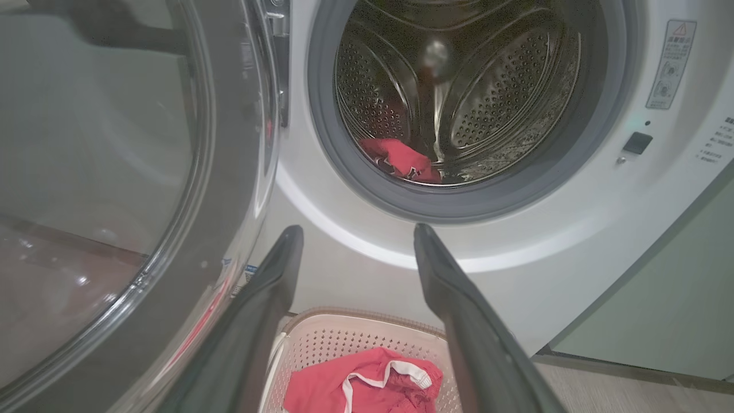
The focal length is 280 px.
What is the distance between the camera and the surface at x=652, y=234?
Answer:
34.9 centimeters.
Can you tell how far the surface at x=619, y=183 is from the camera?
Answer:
33.5 centimeters.
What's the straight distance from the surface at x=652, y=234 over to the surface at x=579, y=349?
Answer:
30.7 centimeters.
